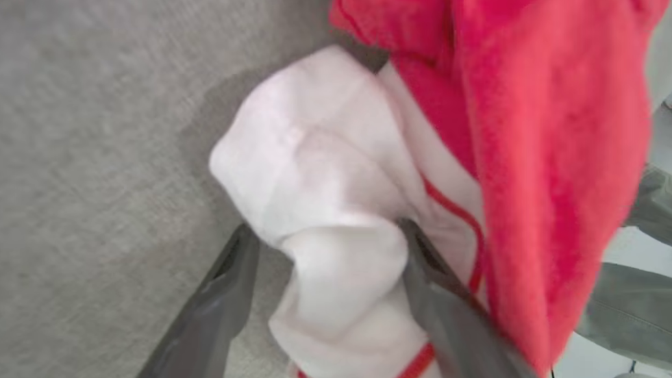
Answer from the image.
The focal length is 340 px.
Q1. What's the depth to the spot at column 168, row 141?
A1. Close to 80 millimetres.

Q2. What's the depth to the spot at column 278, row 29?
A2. Close to 83 millimetres.

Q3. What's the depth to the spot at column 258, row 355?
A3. Close to 114 millimetres.

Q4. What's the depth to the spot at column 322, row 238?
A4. Close to 82 millimetres.

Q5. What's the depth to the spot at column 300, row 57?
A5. Close to 87 millimetres.

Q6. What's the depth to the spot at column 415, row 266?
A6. Close to 80 millimetres.

